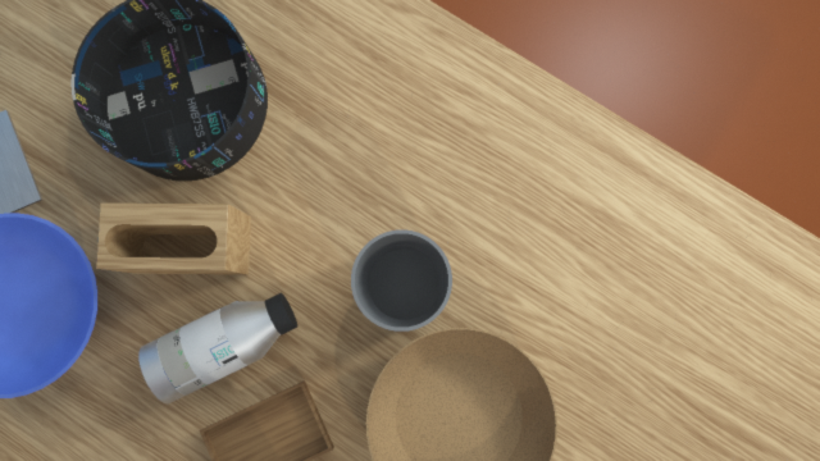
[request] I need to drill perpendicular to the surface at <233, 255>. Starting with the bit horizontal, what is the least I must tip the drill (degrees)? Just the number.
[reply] 0
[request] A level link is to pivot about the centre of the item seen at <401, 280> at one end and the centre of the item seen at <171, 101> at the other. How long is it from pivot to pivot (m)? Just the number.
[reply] 0.238
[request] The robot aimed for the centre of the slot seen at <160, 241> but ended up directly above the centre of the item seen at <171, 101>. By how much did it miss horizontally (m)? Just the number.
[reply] 0.125
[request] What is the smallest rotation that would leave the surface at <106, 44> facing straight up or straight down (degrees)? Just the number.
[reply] 90
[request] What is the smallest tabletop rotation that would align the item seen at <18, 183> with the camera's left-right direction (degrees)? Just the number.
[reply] 66
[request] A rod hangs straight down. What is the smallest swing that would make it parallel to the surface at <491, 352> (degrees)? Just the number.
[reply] 42
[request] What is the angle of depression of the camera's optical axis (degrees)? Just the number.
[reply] 83
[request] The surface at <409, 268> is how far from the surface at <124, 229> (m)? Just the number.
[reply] 0.220
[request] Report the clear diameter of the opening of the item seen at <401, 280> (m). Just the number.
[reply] 0.065
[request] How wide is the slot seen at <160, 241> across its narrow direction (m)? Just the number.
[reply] 0.024
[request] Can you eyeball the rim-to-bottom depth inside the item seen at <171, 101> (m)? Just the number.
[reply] 0.055
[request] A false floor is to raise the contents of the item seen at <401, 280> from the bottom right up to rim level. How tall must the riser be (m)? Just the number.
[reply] 0.080
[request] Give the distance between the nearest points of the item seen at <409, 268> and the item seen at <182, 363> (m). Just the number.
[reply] 0.055
